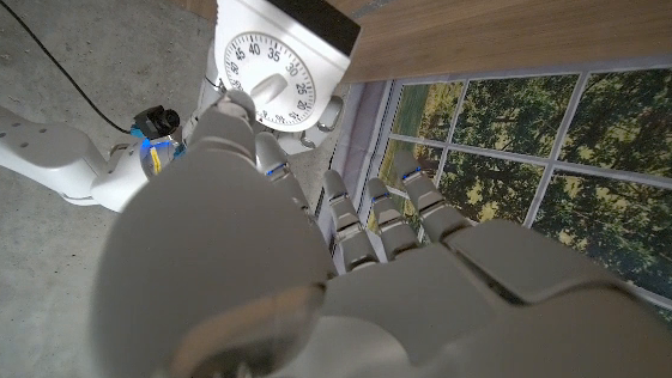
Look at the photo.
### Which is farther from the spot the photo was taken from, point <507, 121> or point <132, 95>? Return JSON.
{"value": "point <132, 95>"}

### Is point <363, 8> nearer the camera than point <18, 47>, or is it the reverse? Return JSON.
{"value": "point <363, 8>"}

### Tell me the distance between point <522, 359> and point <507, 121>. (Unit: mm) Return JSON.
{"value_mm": 550}

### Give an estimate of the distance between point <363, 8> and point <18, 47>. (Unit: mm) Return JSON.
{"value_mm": 829}

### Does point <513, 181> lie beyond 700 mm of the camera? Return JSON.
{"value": false}

